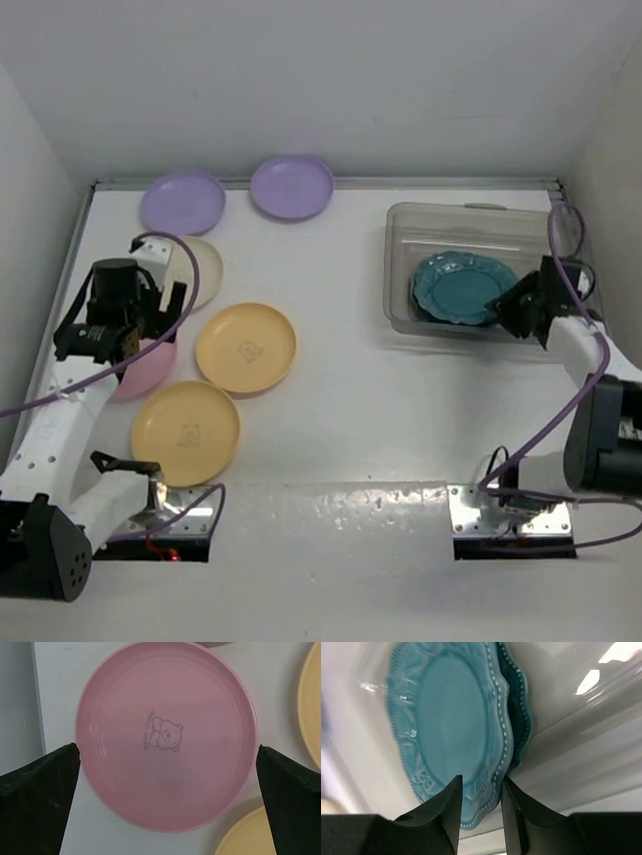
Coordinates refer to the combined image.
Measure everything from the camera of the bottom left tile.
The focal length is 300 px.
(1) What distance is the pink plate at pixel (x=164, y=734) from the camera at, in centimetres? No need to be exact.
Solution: around 32 cm
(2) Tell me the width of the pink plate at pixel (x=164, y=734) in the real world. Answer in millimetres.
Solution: around 196 mm
